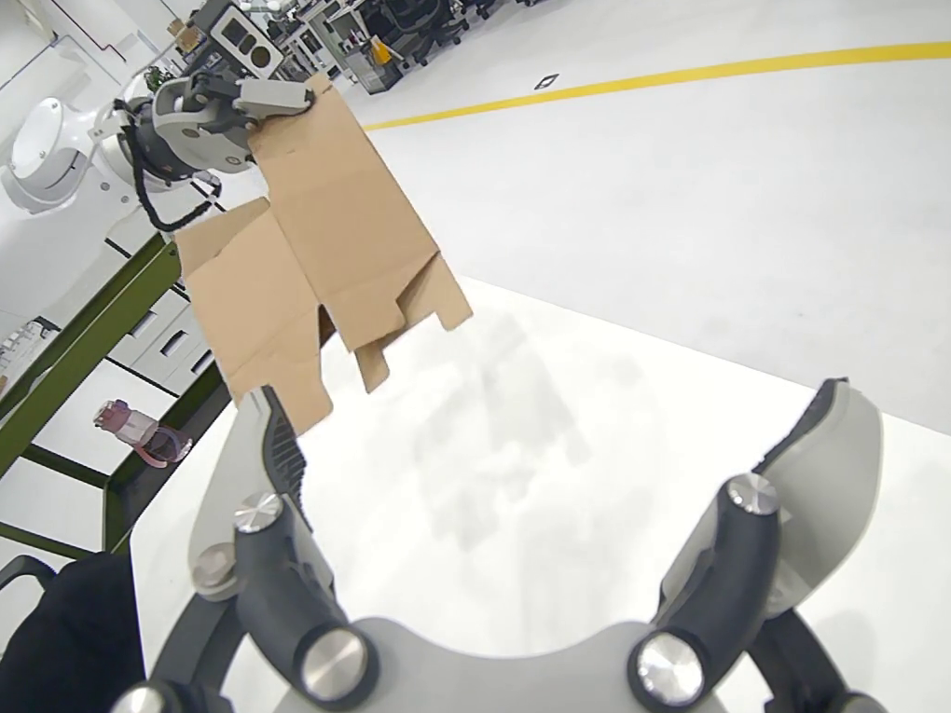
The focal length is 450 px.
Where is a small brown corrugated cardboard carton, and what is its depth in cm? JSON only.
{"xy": [337, 250], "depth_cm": 27.2}
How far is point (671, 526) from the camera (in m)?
0.284
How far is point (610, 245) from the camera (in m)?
1.422
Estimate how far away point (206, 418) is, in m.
1.067
